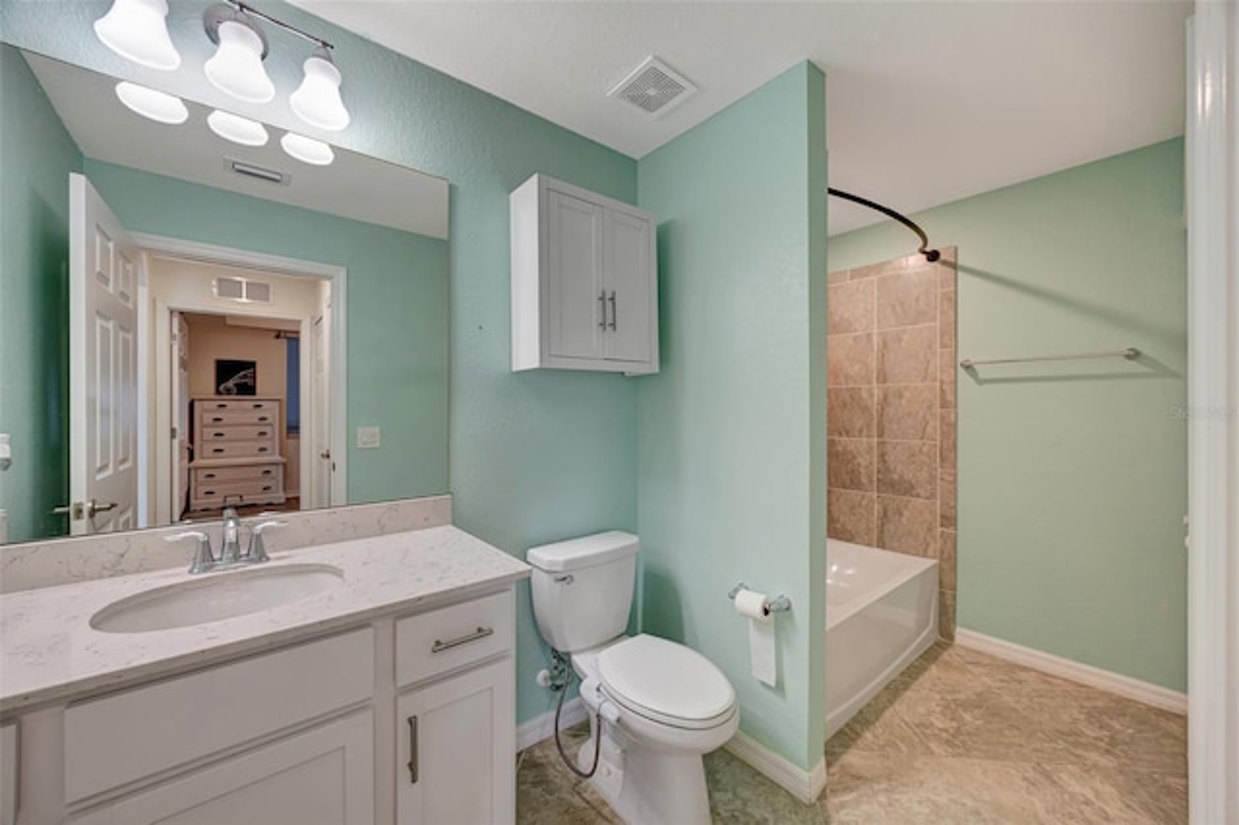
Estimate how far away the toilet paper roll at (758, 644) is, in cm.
169.1
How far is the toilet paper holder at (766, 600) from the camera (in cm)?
166.4
